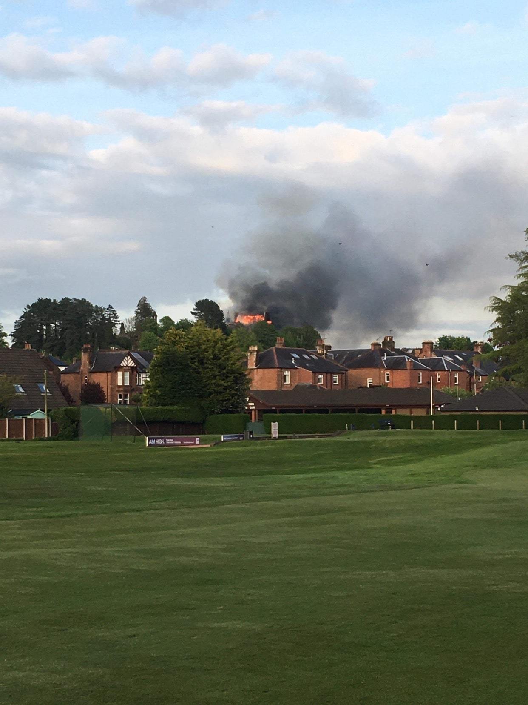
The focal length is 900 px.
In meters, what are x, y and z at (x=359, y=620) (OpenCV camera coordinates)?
(1.06, 2.97, 9.95)

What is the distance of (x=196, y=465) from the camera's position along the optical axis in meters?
47.3

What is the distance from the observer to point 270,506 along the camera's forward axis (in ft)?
82.8

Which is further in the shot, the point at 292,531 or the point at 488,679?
the point at 292,531

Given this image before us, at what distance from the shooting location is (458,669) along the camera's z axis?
26.4 ft

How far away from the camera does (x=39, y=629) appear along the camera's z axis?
955cm

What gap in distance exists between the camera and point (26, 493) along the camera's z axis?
99.7 feet

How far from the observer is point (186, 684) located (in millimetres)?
7629

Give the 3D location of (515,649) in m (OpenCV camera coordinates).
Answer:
(2.46, 2.89, 8.77)

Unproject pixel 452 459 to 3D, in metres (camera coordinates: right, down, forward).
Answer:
(10.01, 5.70, 47.66)

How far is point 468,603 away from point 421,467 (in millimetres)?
34518

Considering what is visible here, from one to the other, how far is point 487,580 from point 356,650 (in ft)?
14.3

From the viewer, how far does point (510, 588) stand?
11.9m

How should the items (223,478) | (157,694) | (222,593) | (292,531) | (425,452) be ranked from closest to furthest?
(157,694) → (222,593) → (292,531) → (223,478) → (425,452)

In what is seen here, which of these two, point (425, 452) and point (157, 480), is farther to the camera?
point (425, 452)

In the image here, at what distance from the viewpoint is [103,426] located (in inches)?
3137

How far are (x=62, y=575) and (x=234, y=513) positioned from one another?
10644mm

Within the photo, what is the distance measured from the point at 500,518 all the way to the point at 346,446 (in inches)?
1605

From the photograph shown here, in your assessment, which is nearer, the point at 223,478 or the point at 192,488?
the point at 192,488

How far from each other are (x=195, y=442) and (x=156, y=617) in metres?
64.4

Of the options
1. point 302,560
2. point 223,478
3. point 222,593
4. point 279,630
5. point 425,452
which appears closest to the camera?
point 279,630

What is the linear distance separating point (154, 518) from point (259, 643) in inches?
536

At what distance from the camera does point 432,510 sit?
22844mm
